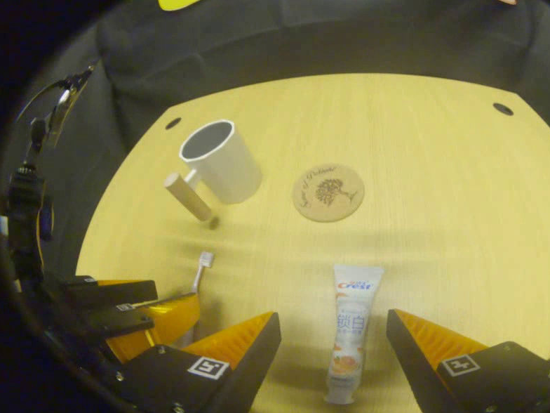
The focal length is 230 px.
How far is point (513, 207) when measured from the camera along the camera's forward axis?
160 mm

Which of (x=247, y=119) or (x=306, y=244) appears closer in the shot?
(x=306, y=244)

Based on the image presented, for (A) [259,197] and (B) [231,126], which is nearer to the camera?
(B) [231,126]

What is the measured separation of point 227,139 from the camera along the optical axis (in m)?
0.23

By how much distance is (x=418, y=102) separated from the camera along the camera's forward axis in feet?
1.03

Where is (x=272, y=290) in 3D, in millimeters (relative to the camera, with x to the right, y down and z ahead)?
(-6, 96, 216)

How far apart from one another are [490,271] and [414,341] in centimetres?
15.7

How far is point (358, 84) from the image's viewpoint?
0.41 metres

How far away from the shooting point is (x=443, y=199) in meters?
0.21

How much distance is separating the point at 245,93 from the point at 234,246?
47.7 centimetres

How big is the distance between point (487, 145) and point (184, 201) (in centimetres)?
42.2

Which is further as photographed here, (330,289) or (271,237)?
(271,237)

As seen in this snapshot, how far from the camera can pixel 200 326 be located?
216mm

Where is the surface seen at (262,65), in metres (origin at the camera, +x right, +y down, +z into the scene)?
(-0.064, -0.430, 0.509)

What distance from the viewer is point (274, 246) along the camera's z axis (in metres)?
0.24

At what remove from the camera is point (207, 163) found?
22.6 cm

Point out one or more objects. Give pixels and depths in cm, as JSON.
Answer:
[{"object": "toothpaste", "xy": [350, 330], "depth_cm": 14.3}, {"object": "tabletop", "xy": [483, 221], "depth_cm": 17.2}]

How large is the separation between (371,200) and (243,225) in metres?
0.15
